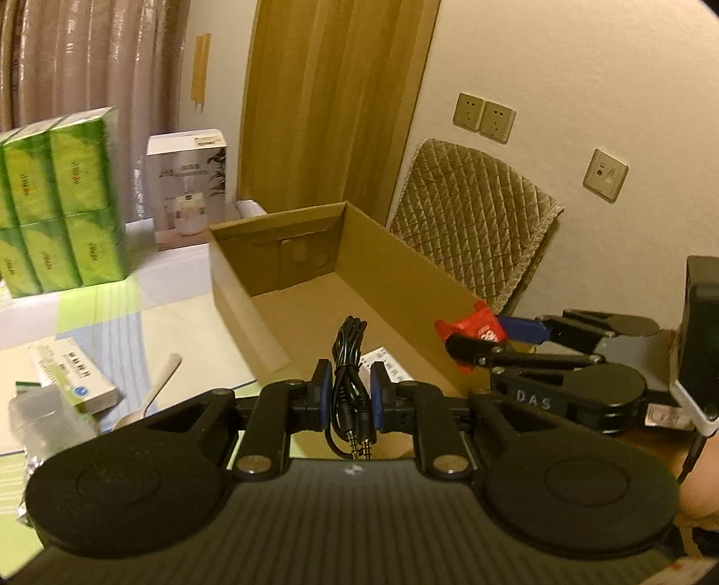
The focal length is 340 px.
the cardboard box at (387, 275) camera distance: 454 mm
farthest of the surface at (619, 291) and the surface at (499, 534): The surface at (619, 291)
